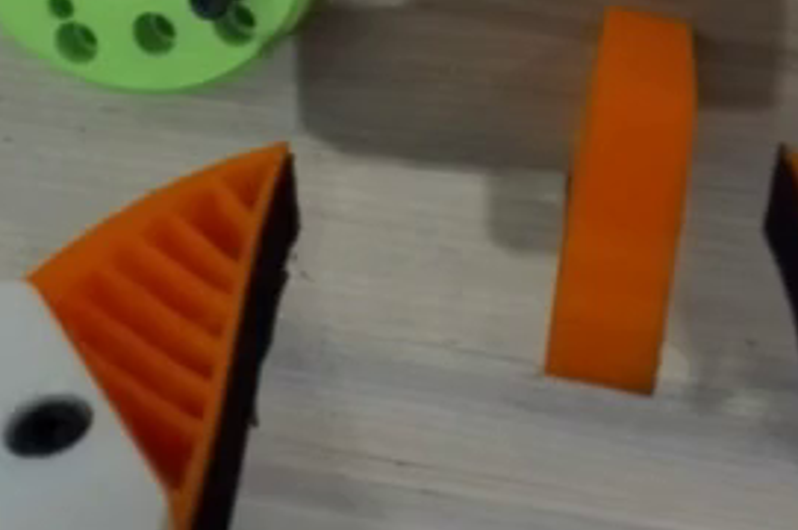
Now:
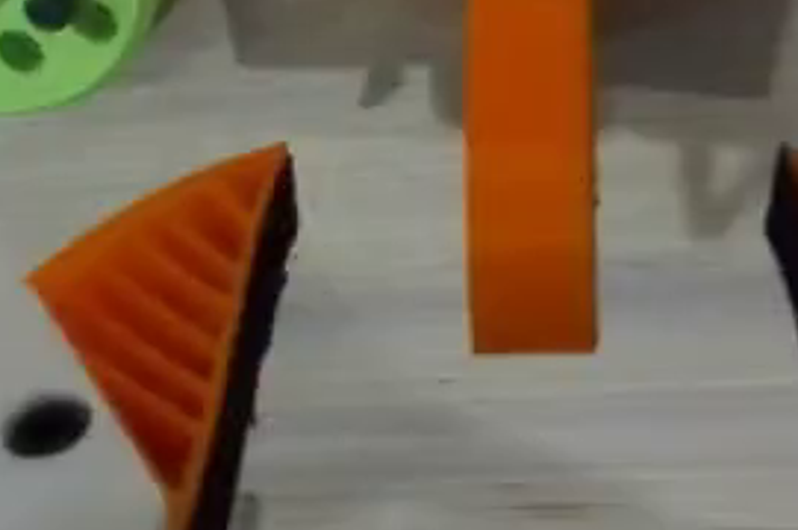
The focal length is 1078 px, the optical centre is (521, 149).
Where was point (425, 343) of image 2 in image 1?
[397, 418]
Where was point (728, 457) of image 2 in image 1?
out of view
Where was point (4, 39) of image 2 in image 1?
[144, 20]
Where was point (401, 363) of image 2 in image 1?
[369, 435]
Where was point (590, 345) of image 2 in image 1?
[647, 390]
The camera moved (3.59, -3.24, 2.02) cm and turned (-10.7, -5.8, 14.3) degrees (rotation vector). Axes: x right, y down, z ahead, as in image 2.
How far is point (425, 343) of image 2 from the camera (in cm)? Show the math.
Match in image 1: (397, 418)
Lens distortion: small
Corrected for the turn = (397, 418) rotated by (10.7, 5.8, -14.3) degrees = (551, 221)
Disparity in x = 551 − 425 = 126 px
Pixels from centre = 551 − 521 = 30 px
Depth = (focal length × move right − pixels from centre × move ahead) / disparity = (1078 × 3.59 − 30 × 2.02) / 126 = (3870.02 − 60.6) / 126 = 3809.42 / 126 = 30.2 cm
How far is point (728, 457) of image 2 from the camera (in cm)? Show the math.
Match in image 1: out of view, so can't triangulate
Depth ≈ 32.1 cm
